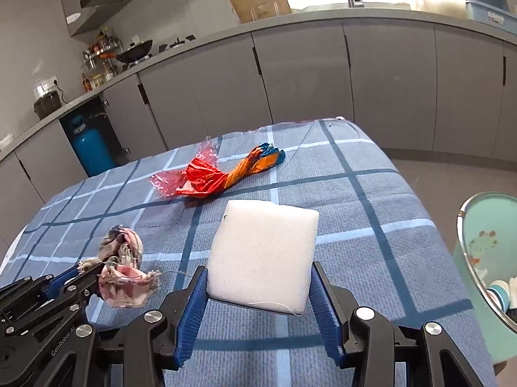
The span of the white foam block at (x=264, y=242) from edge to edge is 50 mm.
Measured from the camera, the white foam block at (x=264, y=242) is 120 mm away.
